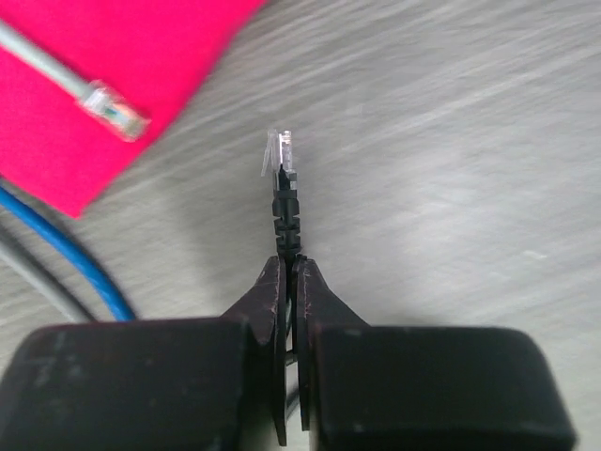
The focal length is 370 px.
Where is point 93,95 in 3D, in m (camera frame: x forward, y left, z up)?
(0.134, 0.077, 0.048)

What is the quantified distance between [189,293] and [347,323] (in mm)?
100

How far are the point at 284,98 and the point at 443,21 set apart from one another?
0.069 meters

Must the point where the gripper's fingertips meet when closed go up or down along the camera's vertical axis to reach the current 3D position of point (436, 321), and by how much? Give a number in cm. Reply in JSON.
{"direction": "down", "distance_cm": 2.5}

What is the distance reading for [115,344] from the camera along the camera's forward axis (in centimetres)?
3.3

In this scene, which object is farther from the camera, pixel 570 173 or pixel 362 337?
pixel 570 173

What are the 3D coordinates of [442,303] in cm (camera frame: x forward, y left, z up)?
(16.2, -6.2, -3.5)

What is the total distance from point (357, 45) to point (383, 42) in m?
0.010

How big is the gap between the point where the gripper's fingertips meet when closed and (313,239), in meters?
0.016

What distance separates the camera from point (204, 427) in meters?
0.030

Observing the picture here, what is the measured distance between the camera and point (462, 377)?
3.1cm

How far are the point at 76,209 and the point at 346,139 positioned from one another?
0.115 metres

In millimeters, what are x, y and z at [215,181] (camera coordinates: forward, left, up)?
(153, 36, 18)

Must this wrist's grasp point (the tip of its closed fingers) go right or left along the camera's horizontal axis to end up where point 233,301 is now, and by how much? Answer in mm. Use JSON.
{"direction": "left", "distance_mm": 27}

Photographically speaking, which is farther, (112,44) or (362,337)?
(112,44)

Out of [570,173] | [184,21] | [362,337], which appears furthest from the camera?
[570,173]

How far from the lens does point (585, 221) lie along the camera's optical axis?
0.155 metres

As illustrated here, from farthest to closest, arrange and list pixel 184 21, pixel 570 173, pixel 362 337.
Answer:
pixel 570 173, pixel 184 21, pixel 362 337

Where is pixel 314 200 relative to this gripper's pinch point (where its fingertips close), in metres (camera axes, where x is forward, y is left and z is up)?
(0.005, -0.008, 0.028)

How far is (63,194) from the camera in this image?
0.147 meters

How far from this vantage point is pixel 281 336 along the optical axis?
73mm

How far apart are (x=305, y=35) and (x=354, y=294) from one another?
0.355ft

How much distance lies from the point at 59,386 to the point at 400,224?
0.140m

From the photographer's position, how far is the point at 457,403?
0.098ft

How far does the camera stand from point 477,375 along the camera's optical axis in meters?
0.031

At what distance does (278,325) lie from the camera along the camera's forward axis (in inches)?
3.25
